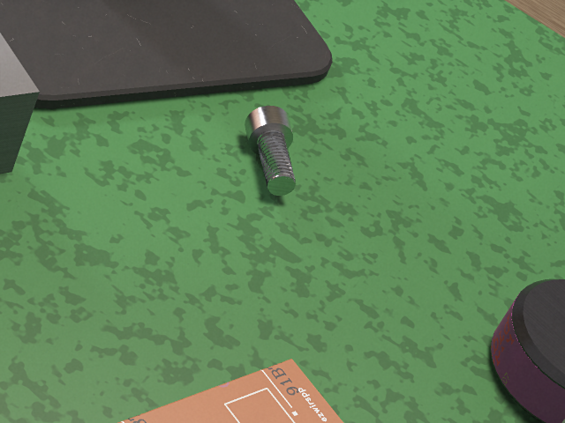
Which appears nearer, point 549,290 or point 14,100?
point 14,100

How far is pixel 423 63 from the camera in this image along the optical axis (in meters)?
1.08

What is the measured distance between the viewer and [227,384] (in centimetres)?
74.0

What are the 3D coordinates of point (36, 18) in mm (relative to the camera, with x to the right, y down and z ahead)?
(-135, -106, 958)

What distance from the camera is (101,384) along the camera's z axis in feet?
2.62

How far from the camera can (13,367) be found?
2.582 ft

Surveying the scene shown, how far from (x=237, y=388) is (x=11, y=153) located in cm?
20.1

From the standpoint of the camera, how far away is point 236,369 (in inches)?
32.86

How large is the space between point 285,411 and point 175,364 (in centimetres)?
9.9

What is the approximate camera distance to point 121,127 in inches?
36.73

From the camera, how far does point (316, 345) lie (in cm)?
86.6

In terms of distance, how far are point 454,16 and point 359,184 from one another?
0.21m

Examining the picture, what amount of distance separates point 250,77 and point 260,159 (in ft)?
0.22

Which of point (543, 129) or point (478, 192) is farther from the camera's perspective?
point (543, 129)

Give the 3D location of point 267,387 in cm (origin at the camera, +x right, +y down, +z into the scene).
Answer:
(-0.7, 7.6, 74.7)

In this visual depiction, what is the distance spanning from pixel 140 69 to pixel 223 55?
0.06 meters

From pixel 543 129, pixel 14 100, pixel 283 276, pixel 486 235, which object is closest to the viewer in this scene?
pixel 14 100

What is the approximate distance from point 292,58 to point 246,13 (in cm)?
4.2

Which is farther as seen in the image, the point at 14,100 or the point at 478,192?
the point at 478,192

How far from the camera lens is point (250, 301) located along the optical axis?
0.87 m

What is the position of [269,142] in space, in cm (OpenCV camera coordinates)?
(-0.7, -3.7, 93.9)

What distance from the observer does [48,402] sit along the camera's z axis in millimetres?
779

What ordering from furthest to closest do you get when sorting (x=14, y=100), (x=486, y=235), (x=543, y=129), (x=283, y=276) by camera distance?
(x=543, y=129), (x=486, y=235), (x=283, y=276), (x=14, y=100)
